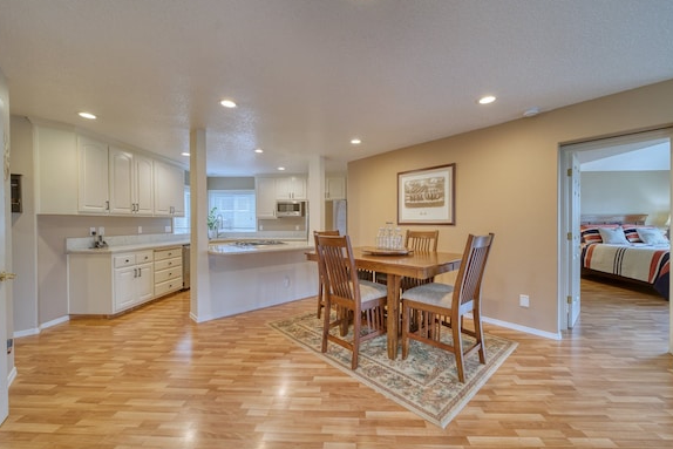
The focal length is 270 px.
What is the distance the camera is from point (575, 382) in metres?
1.89

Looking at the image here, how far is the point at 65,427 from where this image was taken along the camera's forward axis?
1.53m

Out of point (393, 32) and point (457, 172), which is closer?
point (393, 32)

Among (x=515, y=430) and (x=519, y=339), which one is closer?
(x=515, y=430)

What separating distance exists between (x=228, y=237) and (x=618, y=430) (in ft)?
20.7

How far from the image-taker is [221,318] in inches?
128

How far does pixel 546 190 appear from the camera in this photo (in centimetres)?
265

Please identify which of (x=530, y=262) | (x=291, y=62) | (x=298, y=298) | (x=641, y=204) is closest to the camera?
(x=291, y=62)

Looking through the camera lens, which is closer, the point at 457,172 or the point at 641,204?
the point at 457,172

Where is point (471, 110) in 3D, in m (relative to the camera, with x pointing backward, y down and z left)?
(-2.60, -1.12, -1.33)

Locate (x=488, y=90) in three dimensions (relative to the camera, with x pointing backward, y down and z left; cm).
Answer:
(-219, -111, -126)

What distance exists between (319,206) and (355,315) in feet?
7.71

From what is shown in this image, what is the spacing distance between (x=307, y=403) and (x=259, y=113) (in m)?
2.50

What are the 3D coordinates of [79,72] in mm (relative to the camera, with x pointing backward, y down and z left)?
(-1913, -1090, 1837)

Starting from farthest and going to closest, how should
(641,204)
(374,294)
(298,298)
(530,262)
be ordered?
(641,204)
(298,298)
(530,262)
(374,294)

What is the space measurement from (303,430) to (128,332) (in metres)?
2.44

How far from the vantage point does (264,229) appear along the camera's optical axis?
625 cm

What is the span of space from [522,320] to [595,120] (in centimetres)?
205

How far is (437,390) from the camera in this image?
1.80 m

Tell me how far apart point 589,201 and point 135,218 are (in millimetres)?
9307

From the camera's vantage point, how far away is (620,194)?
240 inches

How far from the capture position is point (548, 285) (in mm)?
2660

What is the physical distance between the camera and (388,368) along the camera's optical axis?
2.09m
